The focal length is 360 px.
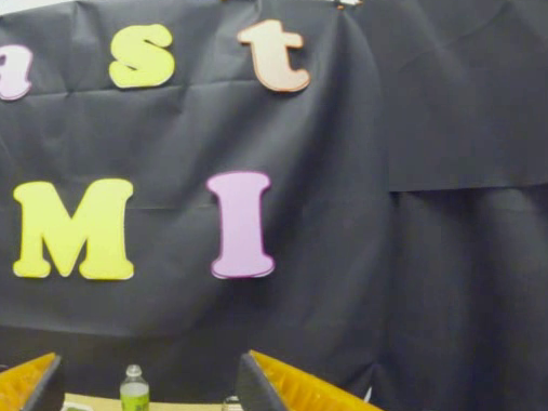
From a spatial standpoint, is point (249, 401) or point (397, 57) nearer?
point (249, 401)

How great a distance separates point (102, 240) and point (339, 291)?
681 millimetres

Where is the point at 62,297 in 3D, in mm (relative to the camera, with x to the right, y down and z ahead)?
(-557, 288, 773)

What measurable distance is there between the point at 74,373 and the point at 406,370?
3.097 feet

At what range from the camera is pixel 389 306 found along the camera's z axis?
3.127 feet

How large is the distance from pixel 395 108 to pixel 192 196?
65.9cm

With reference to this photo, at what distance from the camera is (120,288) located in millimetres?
823

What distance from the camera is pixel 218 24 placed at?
0.975 meters

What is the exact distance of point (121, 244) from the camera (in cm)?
84.0

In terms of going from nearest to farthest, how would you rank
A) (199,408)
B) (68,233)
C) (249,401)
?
(249,401) → (199,408) → (68,233)

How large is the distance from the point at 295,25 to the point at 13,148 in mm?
999

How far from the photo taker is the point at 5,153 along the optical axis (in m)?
0.765

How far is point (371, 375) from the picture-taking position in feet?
3.163

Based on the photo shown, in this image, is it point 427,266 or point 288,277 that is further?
point 288,277

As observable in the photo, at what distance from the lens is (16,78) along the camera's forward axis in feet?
2.556

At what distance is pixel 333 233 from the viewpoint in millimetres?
962

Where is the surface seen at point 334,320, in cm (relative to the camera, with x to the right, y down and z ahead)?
(19.5, 36.2, 94.7)

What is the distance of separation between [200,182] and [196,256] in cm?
22.5

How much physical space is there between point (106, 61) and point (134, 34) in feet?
0.464

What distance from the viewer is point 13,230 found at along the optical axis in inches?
29.74

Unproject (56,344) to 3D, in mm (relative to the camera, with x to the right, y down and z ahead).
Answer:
(-573, 446, 746)

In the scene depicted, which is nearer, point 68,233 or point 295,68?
point 68,233

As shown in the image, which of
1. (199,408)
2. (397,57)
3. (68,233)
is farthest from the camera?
(397,57)
